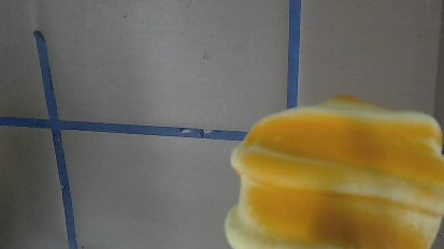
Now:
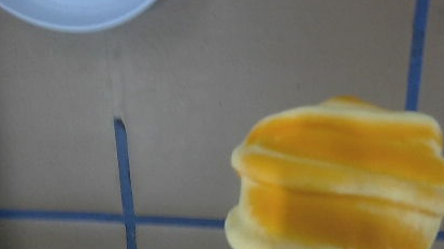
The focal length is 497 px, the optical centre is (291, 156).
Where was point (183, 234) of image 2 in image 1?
[102, 139]
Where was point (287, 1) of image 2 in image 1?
out of view
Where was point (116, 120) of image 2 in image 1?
[35, 32]
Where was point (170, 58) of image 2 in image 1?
out of view
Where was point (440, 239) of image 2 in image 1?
hidden
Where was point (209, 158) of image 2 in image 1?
[119, 67]
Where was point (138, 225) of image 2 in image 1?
[63, 131]
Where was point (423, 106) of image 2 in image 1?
[305, 18]
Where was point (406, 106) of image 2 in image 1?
[290, 18]
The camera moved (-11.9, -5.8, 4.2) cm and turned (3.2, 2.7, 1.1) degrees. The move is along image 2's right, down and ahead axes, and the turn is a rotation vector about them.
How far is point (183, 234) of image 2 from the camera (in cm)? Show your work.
In image 1: (102, 139)
Lens distortion: small
Without the rotation = (102, 139) rotated by (-3.2, -2.7, -1.1) degrees = (75, 171)
Parallax in x = 75 - 183 = -108 px
Pixels from centre = 75 - 291 = -216 px
Depth = (focal length * move right - pixels from centre * move ahead) / parallax = (497 * (-11.9) - (-216) * 4.2) / (-108) = (-5914.3 - (-907.2)) / (-108) = -5007.1 / (-108) = 46.4 cm
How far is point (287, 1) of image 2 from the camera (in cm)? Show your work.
In image 1: out of view, so can't triangulate
Estimated depth ≈ 38.6 cm
